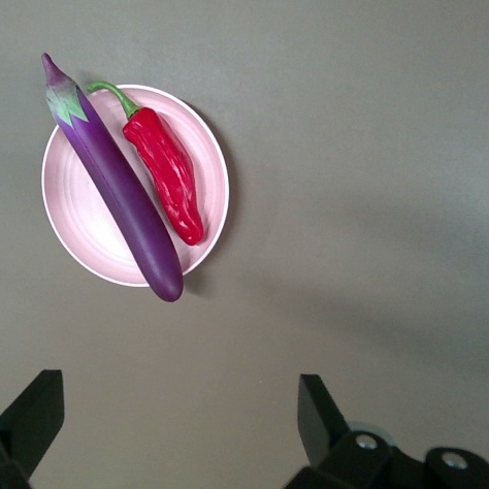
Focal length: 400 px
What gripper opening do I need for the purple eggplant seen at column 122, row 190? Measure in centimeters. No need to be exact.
Around 4 centimeters across.
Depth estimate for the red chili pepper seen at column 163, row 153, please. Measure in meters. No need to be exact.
Maybe 0.36 meters.
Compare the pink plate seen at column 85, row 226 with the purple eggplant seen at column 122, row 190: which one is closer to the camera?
That would be the purple eggplant.
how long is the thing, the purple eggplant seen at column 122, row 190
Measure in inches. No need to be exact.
Somewhere around 10 inches.
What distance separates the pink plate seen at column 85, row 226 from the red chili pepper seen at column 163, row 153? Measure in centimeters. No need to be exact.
Around 13 centimeters, point to point.
